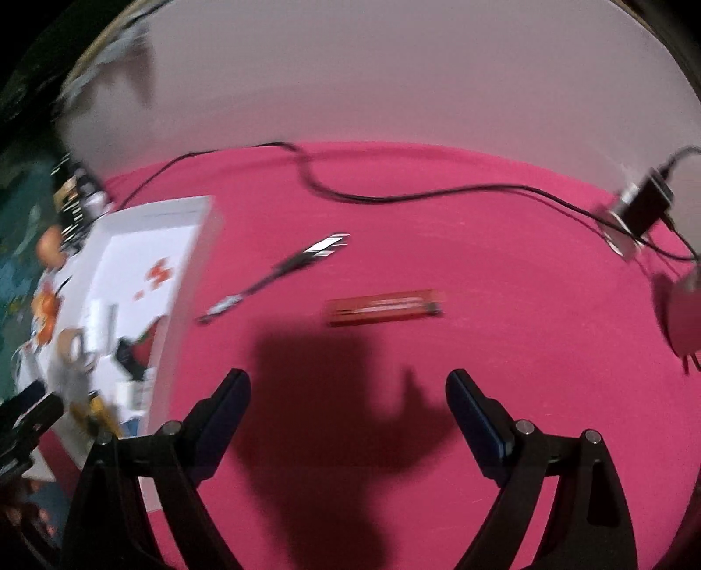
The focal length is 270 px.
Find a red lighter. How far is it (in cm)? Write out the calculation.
Position in the image: (386, 307)
Edges: (324, 314), (440, 301)
Apparent size = sqrt((440 - 324)^2 + (314 - 301)^2) = 117 px
Physical size: about 8.1 cm
Distance from the camera = focal length * physical size / apparent size = 270 * 8.1 / 117 = 18.7 cm
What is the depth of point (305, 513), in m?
0.144
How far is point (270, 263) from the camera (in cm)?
22.7
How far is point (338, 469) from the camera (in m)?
0.156
